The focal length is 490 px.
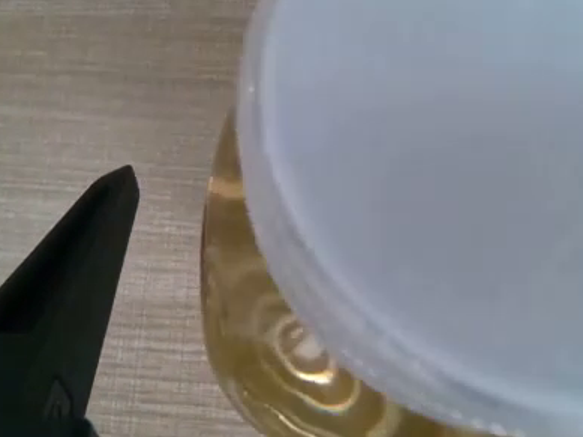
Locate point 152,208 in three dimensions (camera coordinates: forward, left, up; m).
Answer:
(0.207, 0.059, 0.004)

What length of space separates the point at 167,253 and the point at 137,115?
0.066 m

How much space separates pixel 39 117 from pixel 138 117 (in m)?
0.047

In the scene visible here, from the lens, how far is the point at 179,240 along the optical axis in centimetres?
20.3

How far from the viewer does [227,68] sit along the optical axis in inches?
8.86

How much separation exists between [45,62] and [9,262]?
97 mm

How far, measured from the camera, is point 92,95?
22.5 centimetres

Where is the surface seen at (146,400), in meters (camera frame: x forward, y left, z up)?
(0.187, 0.055, -0.069)

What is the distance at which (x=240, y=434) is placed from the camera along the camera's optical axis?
0.597ft

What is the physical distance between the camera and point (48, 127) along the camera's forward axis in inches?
8.70

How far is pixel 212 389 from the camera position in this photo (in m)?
0.186

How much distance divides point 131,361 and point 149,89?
0.120m

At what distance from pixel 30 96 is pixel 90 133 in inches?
1.47

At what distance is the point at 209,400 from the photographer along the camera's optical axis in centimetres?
18.6

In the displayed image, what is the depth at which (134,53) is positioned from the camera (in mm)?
230

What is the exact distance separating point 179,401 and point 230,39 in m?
0.160

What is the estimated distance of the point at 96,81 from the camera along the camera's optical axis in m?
0.227

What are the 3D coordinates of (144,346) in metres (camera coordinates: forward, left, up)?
(0.192, 0.057, -0.050)
